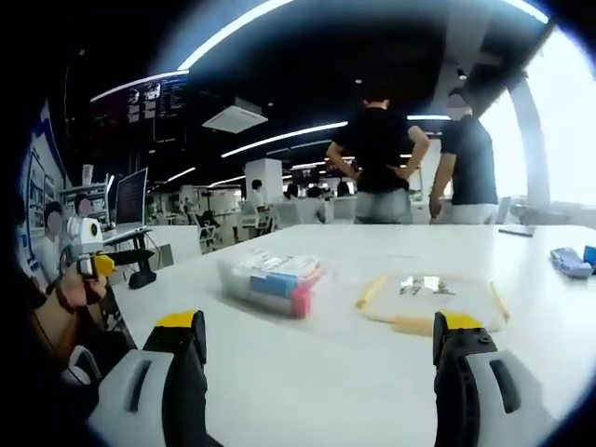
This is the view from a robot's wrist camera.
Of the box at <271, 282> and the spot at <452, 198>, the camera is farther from the spot at <452, 198>.
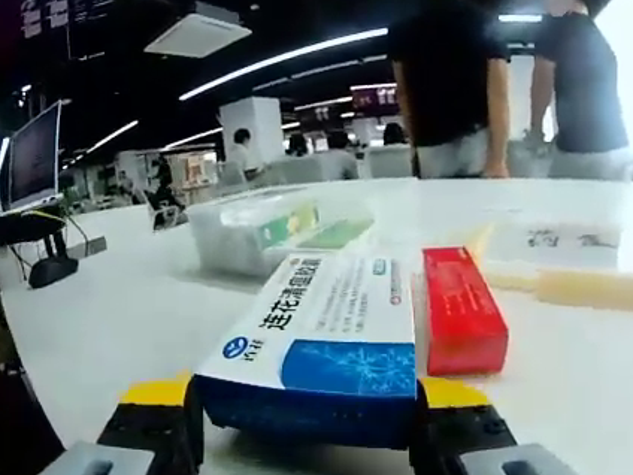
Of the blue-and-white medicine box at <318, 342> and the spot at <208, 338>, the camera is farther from the spot at <208, 338>.
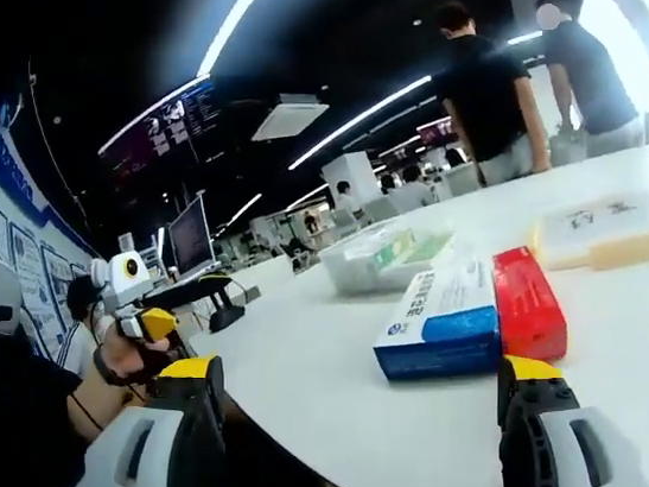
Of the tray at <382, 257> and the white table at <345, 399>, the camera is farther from the tray.
